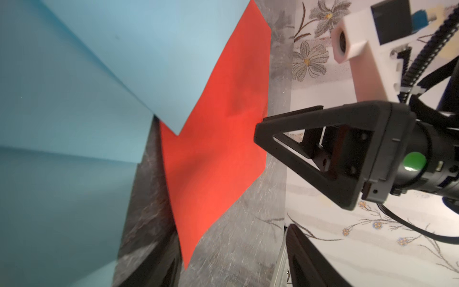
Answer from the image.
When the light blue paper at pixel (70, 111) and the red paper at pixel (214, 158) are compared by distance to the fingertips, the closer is the red paper.
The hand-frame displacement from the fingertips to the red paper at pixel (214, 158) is 1.4 cm to the left, 2.3 cm up and 3.9 cm forward.
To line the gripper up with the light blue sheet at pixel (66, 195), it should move 5.2 cm to the left and 5.2 cm up.
